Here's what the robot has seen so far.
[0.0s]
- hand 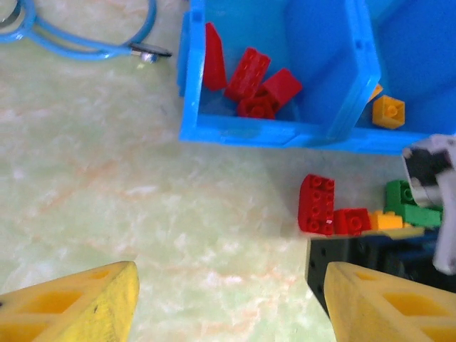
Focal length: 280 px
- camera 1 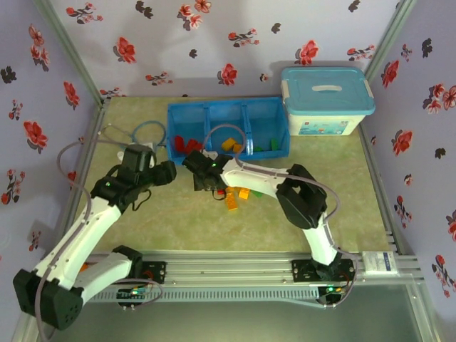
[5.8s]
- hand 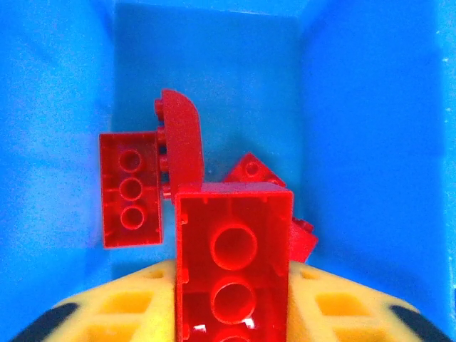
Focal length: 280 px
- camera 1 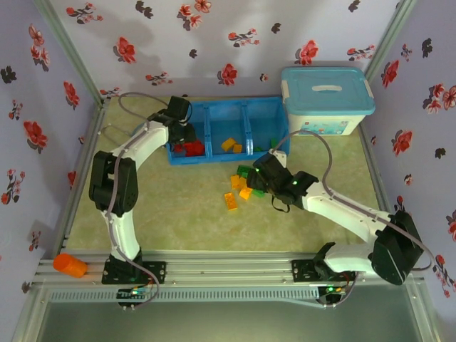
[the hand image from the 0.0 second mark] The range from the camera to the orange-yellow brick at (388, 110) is 35.1 cm.
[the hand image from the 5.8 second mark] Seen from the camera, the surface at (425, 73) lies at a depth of 9.7 cm.
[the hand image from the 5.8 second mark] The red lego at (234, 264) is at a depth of 7.7 cm.
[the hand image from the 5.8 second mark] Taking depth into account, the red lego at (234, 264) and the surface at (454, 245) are 7.1 cm apart.
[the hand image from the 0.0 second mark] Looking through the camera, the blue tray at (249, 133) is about 25.9 cm away.
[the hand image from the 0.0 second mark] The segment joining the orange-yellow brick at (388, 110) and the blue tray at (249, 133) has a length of 20.9 cm.
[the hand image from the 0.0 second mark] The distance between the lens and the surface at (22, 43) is 28.2 cm.
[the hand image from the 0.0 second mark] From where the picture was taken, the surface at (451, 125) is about 30.3 cm away.
